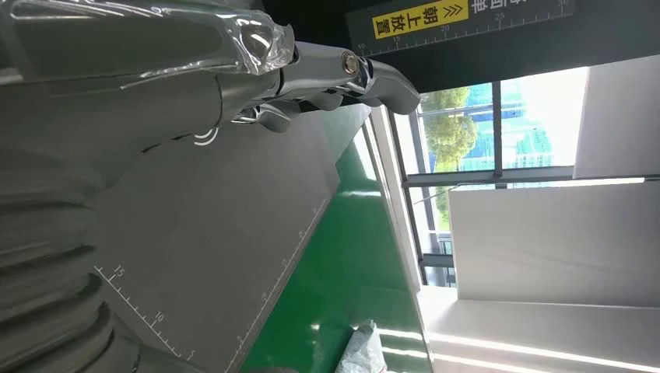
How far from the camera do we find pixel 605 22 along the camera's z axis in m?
0.271

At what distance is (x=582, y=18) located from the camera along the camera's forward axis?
0.902 feet

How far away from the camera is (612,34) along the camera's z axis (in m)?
0.274

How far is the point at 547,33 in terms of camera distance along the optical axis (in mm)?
289

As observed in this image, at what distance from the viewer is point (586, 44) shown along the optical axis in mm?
284

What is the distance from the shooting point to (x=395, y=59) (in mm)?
350
